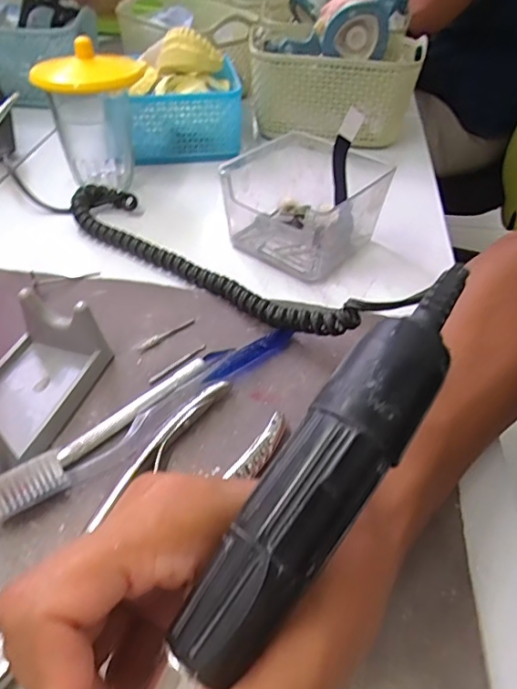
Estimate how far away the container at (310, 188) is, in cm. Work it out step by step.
Edge pixels: (218, 172), (374, 231)
Physical size ≈ 12.7 cm
Apparent size = √((374 - 218)² + (231 - 172)²) = 167 px
Focal length ≈ 520 px
Depth = focal length × physical size / apparent size = 520 × 12.7 / 167 = 39.5 cm
